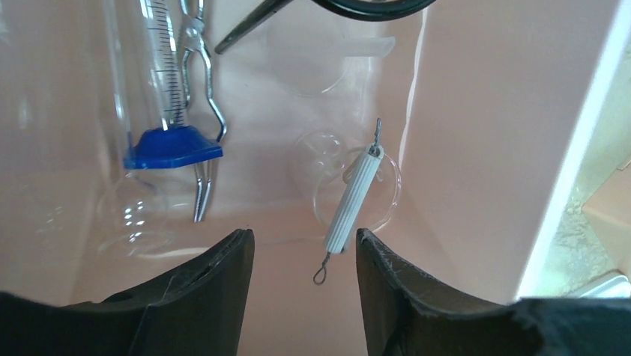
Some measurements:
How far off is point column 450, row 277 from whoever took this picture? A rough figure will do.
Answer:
~18 centimetres.
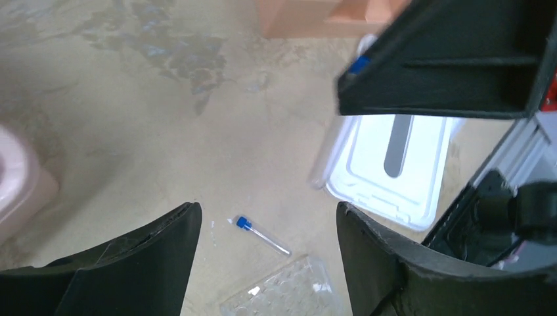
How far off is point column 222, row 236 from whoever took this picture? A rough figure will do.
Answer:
~35 centimetres.
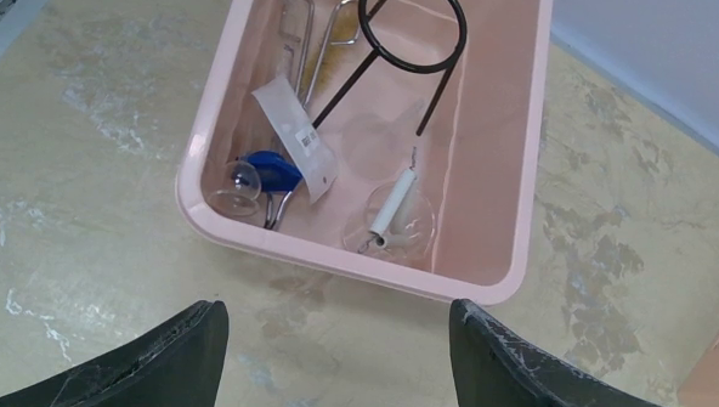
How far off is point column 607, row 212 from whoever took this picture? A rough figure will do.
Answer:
~54 centimetres.
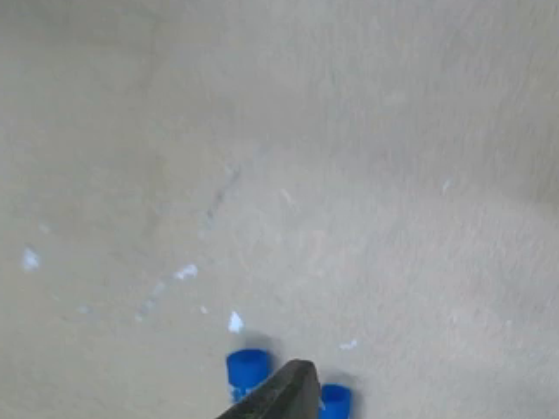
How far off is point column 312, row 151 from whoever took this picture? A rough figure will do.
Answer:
~22 centimetres.
